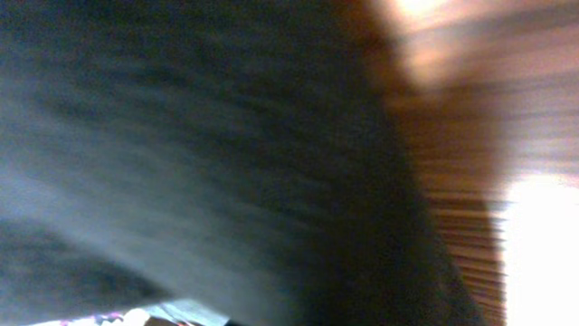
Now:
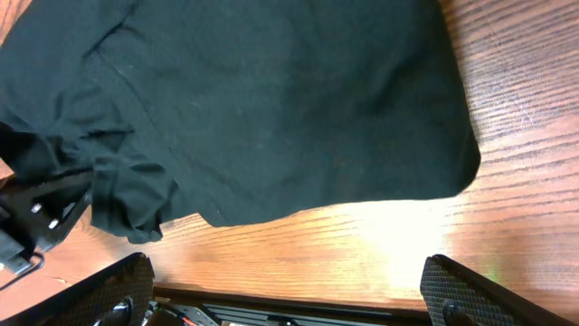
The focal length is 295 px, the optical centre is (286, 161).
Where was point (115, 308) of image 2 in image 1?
on the gripper
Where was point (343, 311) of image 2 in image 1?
out of view
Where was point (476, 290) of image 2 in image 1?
on the gripper
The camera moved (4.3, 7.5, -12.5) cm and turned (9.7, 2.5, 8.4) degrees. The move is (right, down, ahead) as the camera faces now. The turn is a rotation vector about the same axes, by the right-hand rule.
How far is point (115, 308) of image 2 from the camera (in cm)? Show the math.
In image 1: it moves with the camera, so can't triangulate
Depth ≈ 7.6 cm
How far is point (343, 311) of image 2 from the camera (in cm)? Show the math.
In image 1: out of view, so can't triangulate
Depth ≈ 34.4 cm
